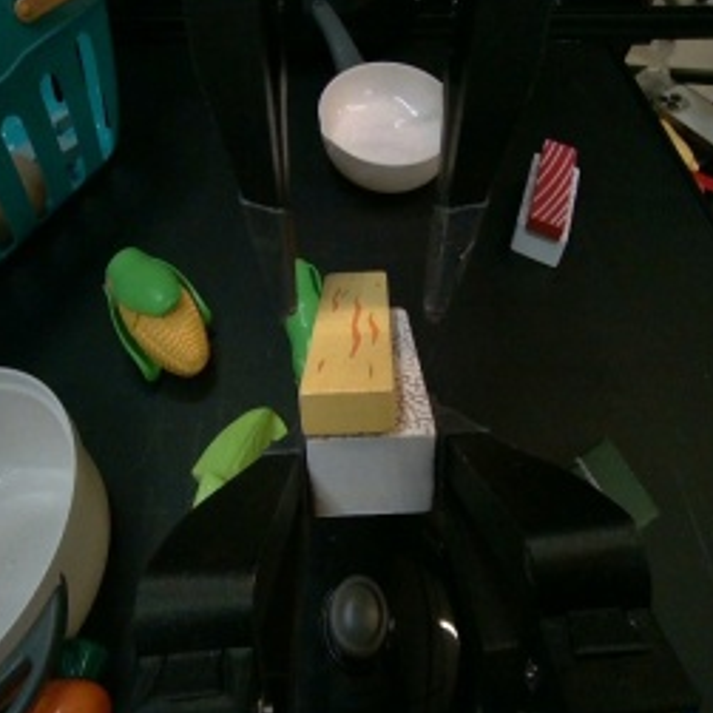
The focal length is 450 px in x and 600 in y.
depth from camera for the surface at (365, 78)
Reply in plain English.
From where the picture was taken, the surface at (365, 78) is about 40 cm away.
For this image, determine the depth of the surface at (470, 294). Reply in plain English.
Measured from the camera, the surface at (470, 294) is 31 cm away.
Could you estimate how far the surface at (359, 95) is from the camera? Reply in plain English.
In this image, the depth of the surface at (359, 95) is roughly 40 cm.
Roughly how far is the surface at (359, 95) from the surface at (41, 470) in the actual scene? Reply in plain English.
Going straight from the surface at (359, 95) to the surface at (41, 470) covers 32 cm.
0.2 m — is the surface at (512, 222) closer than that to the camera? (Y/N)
N.
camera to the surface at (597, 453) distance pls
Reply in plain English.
The distance from the camera to the surface at (597, 453) is 22 cm.
